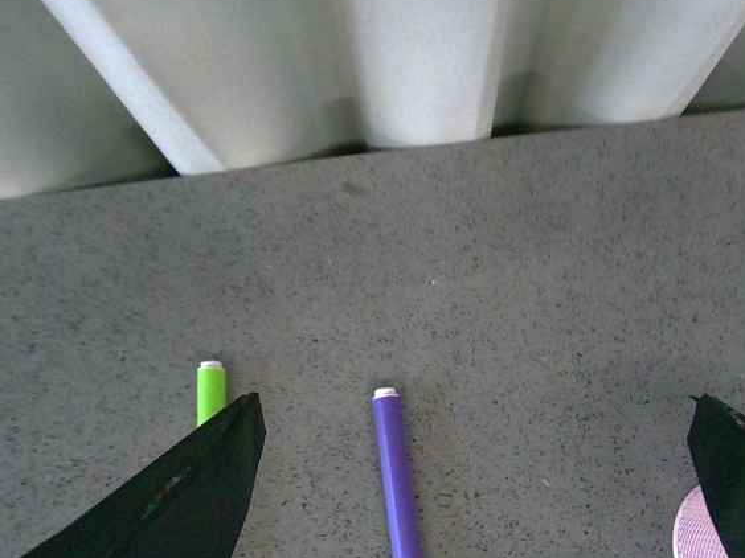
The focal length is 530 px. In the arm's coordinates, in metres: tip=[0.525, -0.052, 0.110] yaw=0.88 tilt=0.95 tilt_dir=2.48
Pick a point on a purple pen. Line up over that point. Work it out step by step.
Purple pen: at (394, 466)
Spot straight below the gripper: (444, 499)
Error right in the picture ~ -0.027 m
Error up in the picture ~ 0.015 m
Picture right, in the arm's axes = (cos(yaw), sin(yaw)) = (cos(0.88), sin(0.88)) = (0.637, 0.771)
Picture up, in the arm's axes = (-sin(yaw), cos(yaw)) = (-0.771, 0.637)
Move = error right * picture right + error up * picture up = -0.027 * (0.637, 0.771) + 0.015 * (-0.771, 0.637) = (-0.029, -0.011) m
Goal = tip + move = (0.525, -0.052) + (-0.029, -0.011) = (0.496, -0.063) m
Length of the move = sqrt((-0.029)**2 + (-0.011)**2) = 0.031 m
Lined up before the move (within 0.02 m)? 0.031 >= 0.02, so no
